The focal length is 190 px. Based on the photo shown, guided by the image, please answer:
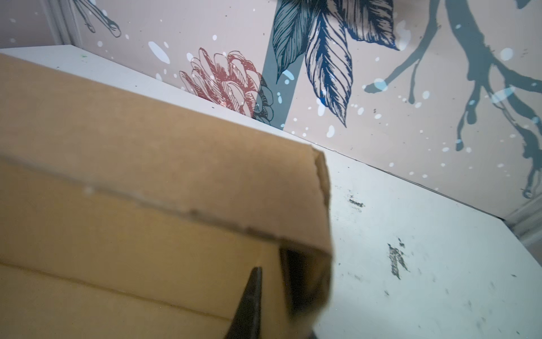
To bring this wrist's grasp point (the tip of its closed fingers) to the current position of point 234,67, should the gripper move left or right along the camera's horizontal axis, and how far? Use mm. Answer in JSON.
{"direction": "left", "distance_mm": 84}

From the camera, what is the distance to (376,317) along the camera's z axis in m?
0.198

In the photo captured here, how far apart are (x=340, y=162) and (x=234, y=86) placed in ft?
1.016

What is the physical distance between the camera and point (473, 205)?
1.481 ft

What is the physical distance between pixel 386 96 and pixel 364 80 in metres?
0.055

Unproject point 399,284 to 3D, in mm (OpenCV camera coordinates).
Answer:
(159, 133, 233)

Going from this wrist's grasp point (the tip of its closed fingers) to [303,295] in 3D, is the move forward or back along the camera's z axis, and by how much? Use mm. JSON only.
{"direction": "back", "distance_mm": 22}

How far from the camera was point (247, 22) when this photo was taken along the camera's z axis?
41.0 cm

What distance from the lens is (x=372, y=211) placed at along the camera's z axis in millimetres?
321

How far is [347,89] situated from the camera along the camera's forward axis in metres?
0.419

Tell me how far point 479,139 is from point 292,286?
533 mm

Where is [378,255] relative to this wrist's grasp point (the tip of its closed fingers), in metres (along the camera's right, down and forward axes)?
(0.147, 0.060, 0.162)

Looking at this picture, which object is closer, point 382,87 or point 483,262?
point 483,262

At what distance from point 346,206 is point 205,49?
454mm

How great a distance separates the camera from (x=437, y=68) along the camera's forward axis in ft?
1.170

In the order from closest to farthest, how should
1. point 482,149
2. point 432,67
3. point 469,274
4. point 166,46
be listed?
1. point 469,274
2. point 432,67
3. point 482,149
4. point 166,46

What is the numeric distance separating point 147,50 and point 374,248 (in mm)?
653

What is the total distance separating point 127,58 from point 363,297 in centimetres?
72.0

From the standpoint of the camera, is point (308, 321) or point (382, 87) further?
point (382, 87)

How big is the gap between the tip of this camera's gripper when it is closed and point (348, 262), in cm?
18.4

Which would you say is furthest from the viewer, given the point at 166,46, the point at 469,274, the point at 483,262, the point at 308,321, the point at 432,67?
the point at 166,46

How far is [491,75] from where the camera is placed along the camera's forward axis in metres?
0.338

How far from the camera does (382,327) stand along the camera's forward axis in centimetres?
19.2

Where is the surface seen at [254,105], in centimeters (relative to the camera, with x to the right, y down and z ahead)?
(-3.8, -14.8, 48.9)

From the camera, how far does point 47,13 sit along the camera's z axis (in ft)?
1.572

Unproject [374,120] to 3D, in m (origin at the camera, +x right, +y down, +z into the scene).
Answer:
(0.238, -0.099, 0.432)

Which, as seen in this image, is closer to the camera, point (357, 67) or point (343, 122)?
point (357, 67)
